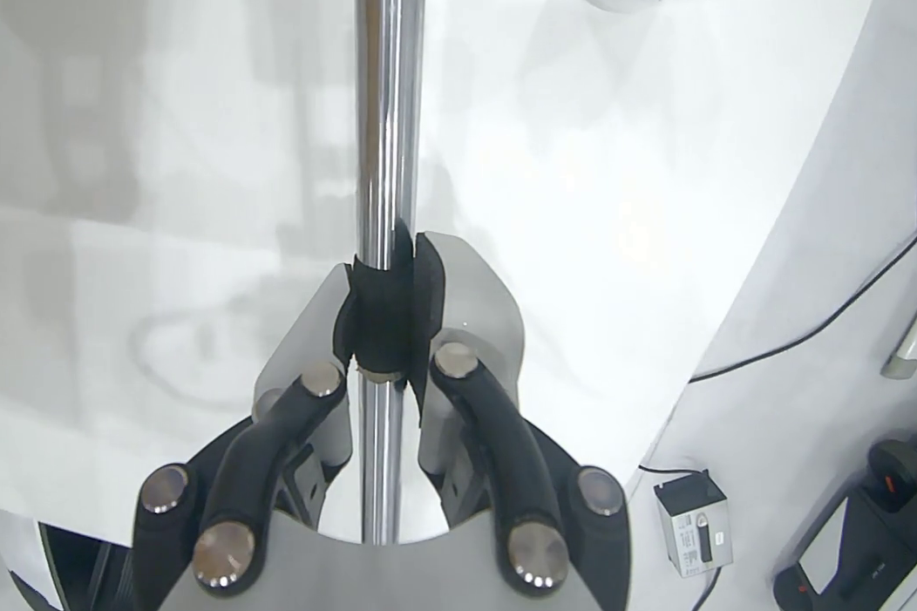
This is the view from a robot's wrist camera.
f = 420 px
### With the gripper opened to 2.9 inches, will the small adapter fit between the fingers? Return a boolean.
false

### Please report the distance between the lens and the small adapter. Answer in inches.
That's 33.2 inches.

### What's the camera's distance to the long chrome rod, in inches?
I'd estimate 3.8 inches.

